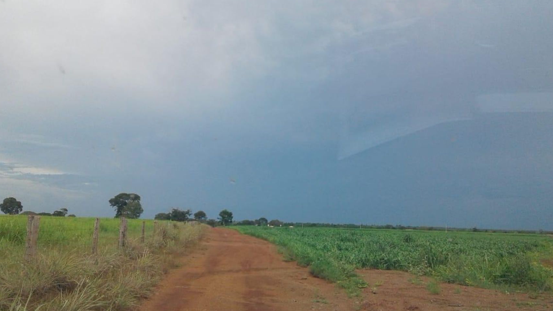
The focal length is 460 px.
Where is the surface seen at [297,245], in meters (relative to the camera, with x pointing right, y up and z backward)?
(1.20, -5.09, -26.07)

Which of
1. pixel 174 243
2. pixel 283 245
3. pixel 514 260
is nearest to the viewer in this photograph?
pixel 514 260

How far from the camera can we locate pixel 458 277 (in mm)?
15249

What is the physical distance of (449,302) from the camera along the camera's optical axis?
37.2 feet

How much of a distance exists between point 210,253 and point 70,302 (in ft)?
60.6

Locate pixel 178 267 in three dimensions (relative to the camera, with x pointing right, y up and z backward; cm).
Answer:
(-368, -420, -1744)

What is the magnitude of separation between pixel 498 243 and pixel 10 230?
108ft

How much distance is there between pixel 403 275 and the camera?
16786mm

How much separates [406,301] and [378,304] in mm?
971

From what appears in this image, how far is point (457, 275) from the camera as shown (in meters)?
15.4

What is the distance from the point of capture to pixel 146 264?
13.0m

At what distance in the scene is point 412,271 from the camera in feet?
57.7

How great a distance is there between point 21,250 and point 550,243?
50.5m

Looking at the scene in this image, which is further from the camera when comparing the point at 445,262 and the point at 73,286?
the point at 445,262

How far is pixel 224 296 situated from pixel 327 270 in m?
5.02

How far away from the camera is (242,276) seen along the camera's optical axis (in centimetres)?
1590

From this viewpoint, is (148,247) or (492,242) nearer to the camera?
(148,247)

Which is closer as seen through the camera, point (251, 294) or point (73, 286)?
point (73, 286)

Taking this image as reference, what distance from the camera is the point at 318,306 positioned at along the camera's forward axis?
35.8ft

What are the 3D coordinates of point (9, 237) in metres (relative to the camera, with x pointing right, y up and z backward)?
(-7.48, -2.30, -13.16)

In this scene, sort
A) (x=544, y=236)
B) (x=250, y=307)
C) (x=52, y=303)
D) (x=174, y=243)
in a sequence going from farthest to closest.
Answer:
(x=544, y=236) > (x=174, y=243) > (x=250, y=307) > (x=52, y=303)

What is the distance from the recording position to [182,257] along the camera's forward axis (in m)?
21.3

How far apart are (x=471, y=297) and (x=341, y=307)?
12.8ft
